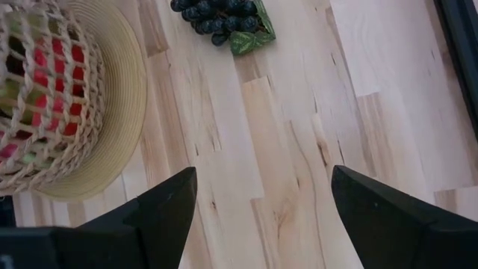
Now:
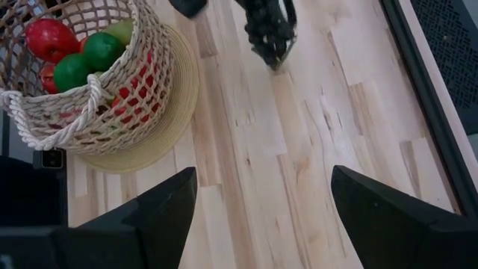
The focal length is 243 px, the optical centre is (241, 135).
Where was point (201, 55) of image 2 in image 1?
[148, 51]
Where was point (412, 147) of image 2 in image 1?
[456, 199]
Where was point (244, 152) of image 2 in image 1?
[208, 192]
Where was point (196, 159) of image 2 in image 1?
hidden
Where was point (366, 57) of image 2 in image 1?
[387, 48]
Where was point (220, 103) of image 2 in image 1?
[175, 121]
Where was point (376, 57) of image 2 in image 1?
[405, 48]
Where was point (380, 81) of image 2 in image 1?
[409, 89]
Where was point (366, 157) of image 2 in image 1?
hidden
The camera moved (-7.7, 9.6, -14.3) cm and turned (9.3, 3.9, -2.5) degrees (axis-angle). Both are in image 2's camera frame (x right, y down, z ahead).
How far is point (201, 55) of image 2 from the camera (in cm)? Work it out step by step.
Same point in image 1: (148, 51)
Lens distortion: small
Corrected for the turn = (148, 51) rotated by (-9.3, -3.9, 2.5) degrees = (136, 87)
Disparity in x = 136 - 201 = -65 px
Pixels from centre = 136 - 241 = -105 px
Depth = (focal length · move right - pixels from centre · move ahead) / disparity = (243 · (-7.7) - (-105) · (-14.3)) / (-65) = (-1871.1 - 1501.5) / (-65) = -3372.6 / (-65) = 51.9 cm
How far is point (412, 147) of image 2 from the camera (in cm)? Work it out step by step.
Same point in image 1: (456, 199)
Lens distortion: small
Corrected for the turn = (456, 199) rotated by (-9.3, -3.9, 2.5) degrees = (436, 248)
Disparity in y = 248 - 147 = 101 px
Pixels from centre = 248 - 135 = 113 px
Depth = (focal length · move down - pixels from centre · move ahead) / disparity = (243 · 9.6 - 113 · (-14.3)) / 101 = (2332.8 - (-1615.9)) / 101 = 3948.7 / 101 = 39.1 cm
